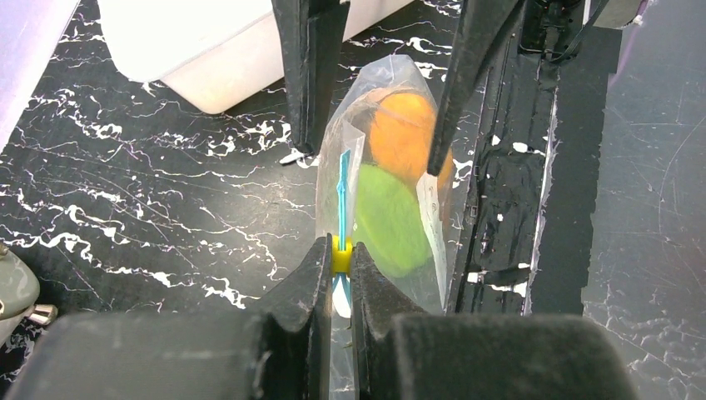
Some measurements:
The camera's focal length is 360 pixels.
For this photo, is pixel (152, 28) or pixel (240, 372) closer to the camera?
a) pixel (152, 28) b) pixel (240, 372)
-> b
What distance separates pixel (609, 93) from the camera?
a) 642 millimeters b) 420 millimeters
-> b
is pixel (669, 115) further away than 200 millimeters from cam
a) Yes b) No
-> a
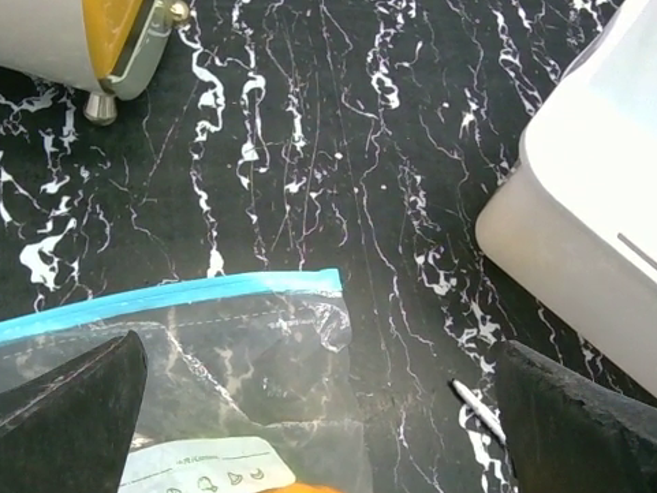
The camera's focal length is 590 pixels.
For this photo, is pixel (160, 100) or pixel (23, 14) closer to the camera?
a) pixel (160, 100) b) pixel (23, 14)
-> b
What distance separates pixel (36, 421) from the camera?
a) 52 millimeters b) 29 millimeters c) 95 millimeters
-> c
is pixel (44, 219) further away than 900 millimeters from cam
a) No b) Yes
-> a
